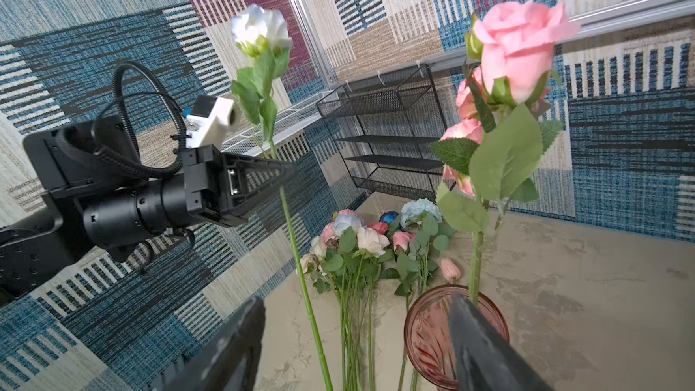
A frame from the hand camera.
- Operator question: is the big leaf at (507, 156) to the gripper's left in this view? (yes/no)
- No
- How much distance separates the camera from the big leaf at (507, 156)? Round it.
- 20 cm
